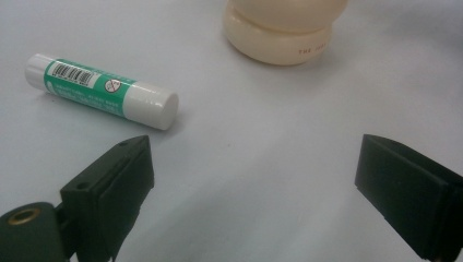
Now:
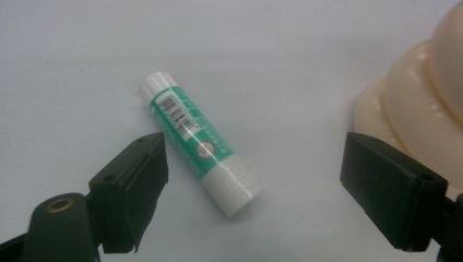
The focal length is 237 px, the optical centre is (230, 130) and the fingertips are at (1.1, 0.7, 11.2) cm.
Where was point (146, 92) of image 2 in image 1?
[35, 72]
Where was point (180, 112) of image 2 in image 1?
[76, 71]
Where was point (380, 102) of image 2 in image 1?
[237, 16]
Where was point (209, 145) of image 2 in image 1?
[114, 80]
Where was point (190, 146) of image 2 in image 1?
[98, 89]
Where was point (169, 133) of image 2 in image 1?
[75, 92]
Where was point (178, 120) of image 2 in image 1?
[77, 77]
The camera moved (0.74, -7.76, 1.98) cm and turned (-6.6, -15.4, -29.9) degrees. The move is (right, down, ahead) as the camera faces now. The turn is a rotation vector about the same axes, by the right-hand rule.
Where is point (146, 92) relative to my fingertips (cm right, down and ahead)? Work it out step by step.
In image 1: (35, 72)
Lens distortion: small
Corrected for the turn = (35, 72) rotated by (6.6, 15.4, 29.9) degrees = (168, -14)
Shift in y = -14 - 92 = -106 px
Pixels from centre = -14 - 130 = -144 px
Depth = (focal length · move down - pixels from centre · move ahead) / shift = (237 · (-7.76) - (-144) · 1.98) / (-106) = (-1839.12 - (-285.12)) / (-106) = -1554 / (-106) = 14.7 cm
Right of the camera = (x - centre x) · depth / focal length = (146 - 230) · 14.7 / 237 = -5.2 cm
Down from the camera = (y - centre y) · depth / focal length = (92 - 130) · 14.7 / 237 = -2.4 cm
Offset = (right, down, depth) - fingertips = (-5.2, -2.4, 14.7) - (1.1, 0.7, 11.2) = (-6.3, -3.1, 3.5) cm
Is that point where the fingertips would close? no
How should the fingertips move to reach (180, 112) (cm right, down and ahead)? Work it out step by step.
In image 1: (76, 71)
Lens distortion: small
Corrected for the turn = (76, 71) rotated by (6.6, 15.4, 29.9) degrees = (199, -1)
Shift in y = -1 - 112 = -113 px
Pixels from centre = -1 - 130 = -131 px
Depth = (focal length · move down - pixels from centre · move ahead) / shift = (237 · (-7.76) - (-131) · 1.98) / (-113) = (-1839.12 - (-259.38)) / (-113) = -1579.74 / (-113) = 14.0 cm
Right of the camera = (x - centre x) · depth / focal length = (180 - 230) · 14.0 / 237 = -3.0 cm
Down from the camera = (y - centre y) · depth / focal length = (112 - 130) · 14.0 / 237 = -1.1 cm
Offset = (right, down, depth) - fingertips = (-3.0, -1.1, 14.0) - (1.1, 0.7, 11.2) = (-4.1, -1.8, 2.8) cm
Is that point where the fingertips would close? no
